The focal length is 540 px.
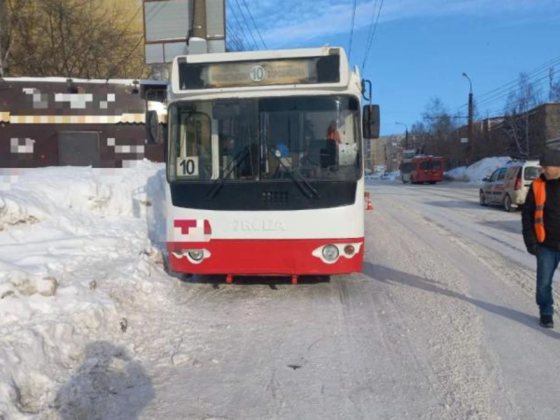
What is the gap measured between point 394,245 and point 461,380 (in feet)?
23.1

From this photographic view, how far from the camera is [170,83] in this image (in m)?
6.92

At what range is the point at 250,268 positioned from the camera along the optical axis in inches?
261

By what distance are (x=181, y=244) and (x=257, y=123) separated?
178 centimetres

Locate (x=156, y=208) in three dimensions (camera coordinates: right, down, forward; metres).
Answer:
(-2.62, -0.03, 11.25)

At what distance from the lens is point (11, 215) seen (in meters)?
7.57

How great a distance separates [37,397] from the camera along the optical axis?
3.76 meters

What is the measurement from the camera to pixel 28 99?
535 inches

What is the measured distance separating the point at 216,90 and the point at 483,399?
4.61 meters

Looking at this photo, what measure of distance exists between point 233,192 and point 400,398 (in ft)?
11.1

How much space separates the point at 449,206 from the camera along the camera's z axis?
21821 mm

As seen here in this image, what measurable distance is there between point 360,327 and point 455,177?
53.0 metres

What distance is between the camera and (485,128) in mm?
71367

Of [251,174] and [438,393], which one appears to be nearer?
[438,393]

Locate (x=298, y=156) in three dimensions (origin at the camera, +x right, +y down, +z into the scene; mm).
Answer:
(228, -654, 6646)

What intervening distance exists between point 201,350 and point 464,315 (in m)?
3.00

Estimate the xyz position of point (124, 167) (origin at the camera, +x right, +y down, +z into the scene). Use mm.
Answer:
(-4050, -1108, 13799)

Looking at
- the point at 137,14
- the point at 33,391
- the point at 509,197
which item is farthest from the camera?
the point at 137,14

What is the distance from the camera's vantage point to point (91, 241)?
25.9 ft

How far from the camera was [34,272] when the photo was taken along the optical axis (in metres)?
5.91

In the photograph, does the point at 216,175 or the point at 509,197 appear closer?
the point at 216,175

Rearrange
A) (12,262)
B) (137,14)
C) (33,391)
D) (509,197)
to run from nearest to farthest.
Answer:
(33,391) → (12,262) → (509,197) → (137,14)

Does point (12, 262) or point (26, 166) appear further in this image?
point (26, 166)
